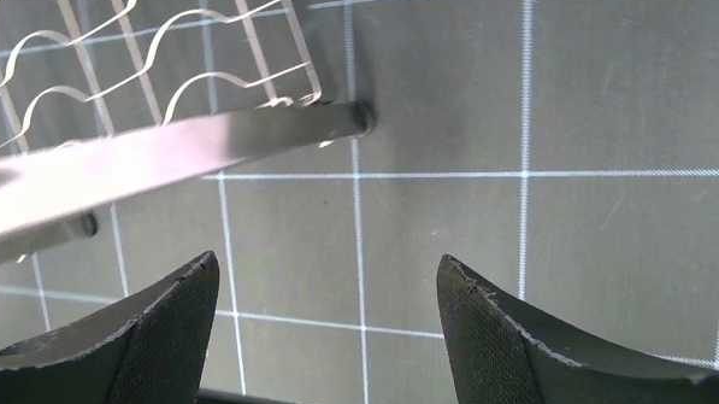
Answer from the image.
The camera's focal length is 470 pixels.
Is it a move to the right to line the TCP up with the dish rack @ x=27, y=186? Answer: No
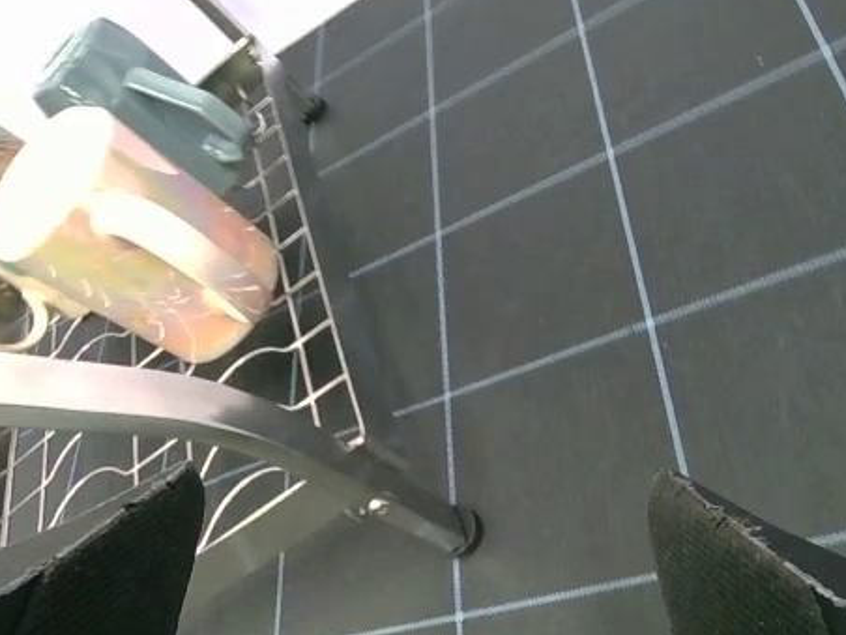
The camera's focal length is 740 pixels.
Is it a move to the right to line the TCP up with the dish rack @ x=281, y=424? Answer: No
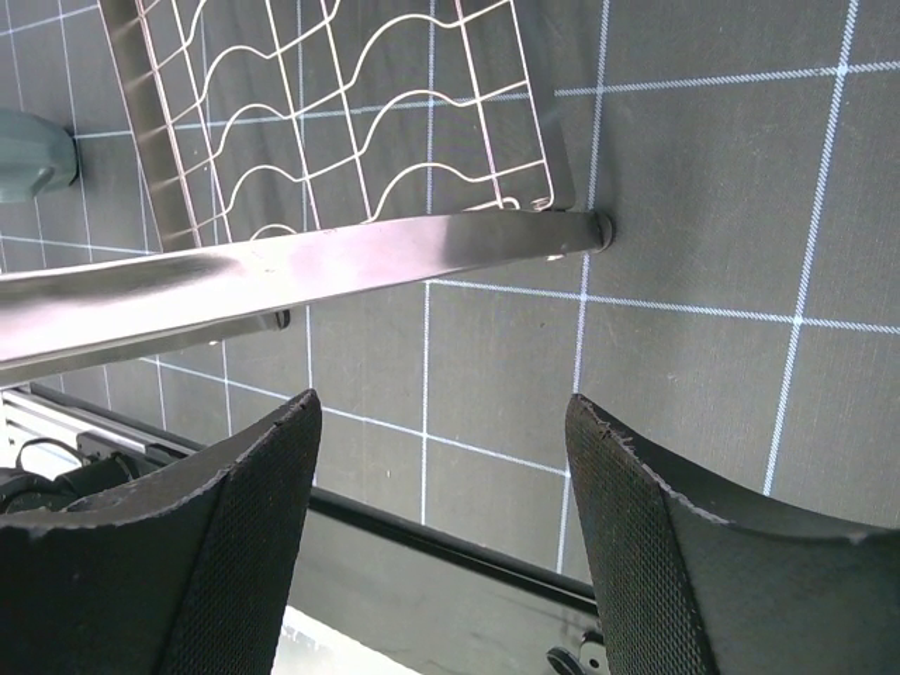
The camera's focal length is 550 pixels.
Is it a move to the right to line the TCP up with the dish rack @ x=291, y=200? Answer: No
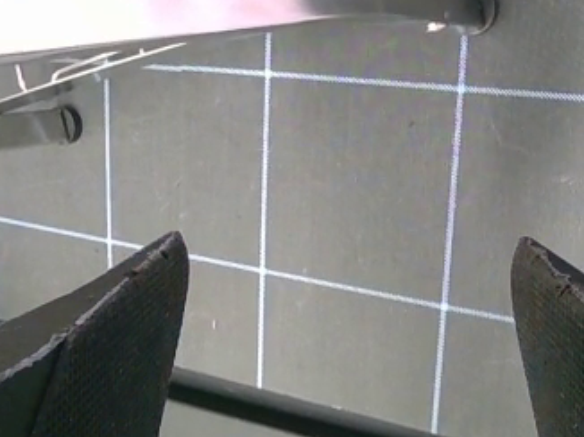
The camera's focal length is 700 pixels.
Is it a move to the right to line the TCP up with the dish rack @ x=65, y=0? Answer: No
